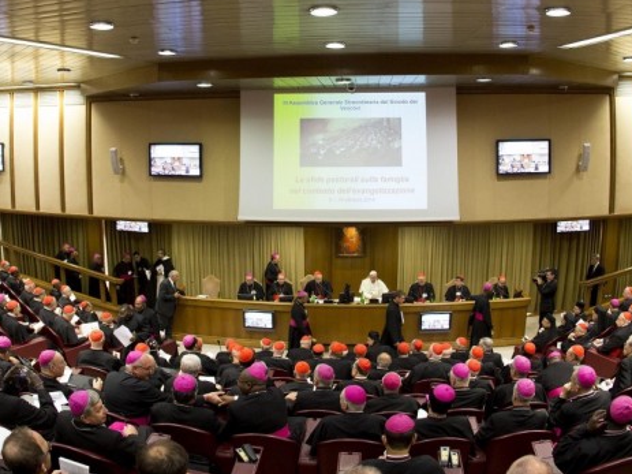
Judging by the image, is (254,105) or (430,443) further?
(254,105)

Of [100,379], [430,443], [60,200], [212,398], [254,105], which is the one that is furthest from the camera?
[60,200]

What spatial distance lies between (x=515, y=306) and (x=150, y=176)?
7.59 meters

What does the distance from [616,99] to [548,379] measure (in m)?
8.92

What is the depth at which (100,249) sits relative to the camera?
1587 centimetres

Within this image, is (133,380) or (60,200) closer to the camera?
(133,380)

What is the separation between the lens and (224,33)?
914cm

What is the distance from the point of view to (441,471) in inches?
173

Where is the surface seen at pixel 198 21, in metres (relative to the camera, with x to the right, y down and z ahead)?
(-1.37, -2.52, 8.26)

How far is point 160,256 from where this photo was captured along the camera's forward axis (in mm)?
14661

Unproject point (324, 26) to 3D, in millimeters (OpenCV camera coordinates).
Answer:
(98, -2548, 8604)

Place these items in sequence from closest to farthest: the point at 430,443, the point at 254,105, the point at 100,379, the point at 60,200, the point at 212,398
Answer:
1. the point at 430,443
2. the point at 212,398
3. the point at 100,379
4. the point at 254,105
5. the point at 60,200

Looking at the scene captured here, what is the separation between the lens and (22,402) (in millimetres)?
5486

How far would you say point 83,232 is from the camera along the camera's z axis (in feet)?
54.8

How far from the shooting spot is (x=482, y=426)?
228 inches

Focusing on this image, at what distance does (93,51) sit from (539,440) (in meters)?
8.19

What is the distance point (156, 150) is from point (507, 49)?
278 inches

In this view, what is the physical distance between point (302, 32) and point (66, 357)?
216 inches

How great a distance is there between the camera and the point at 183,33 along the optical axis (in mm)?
9072

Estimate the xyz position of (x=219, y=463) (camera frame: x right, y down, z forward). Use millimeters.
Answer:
(-753, 1758, 5482)

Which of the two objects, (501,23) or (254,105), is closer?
(501,23)

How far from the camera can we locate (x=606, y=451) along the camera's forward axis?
15.9 feet

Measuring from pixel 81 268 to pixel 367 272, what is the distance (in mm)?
6116
